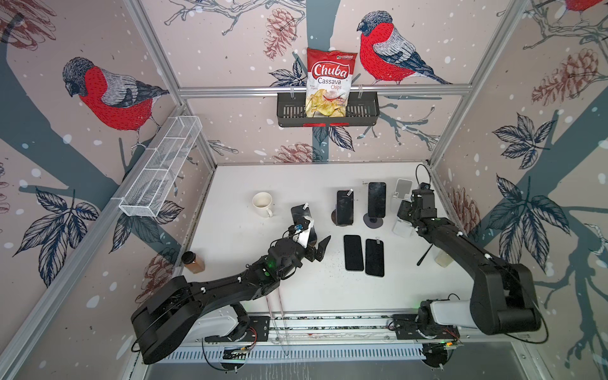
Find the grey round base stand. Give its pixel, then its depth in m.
(374, 222), 1.004 m
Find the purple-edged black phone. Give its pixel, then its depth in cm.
(345, 203), 95.7 cm
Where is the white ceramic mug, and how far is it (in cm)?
(262, 201), 100.2 cm
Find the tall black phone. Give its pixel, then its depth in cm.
(376, 203), 94.3 cm
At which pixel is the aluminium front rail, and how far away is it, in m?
(377, 329), 0.757 m
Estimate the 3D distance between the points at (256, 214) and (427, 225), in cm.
68.1
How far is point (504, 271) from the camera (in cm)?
45.7
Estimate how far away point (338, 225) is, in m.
0.988
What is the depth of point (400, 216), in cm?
83.4
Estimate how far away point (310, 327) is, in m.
0.757
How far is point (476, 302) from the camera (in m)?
0.458
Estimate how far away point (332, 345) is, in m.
0.723
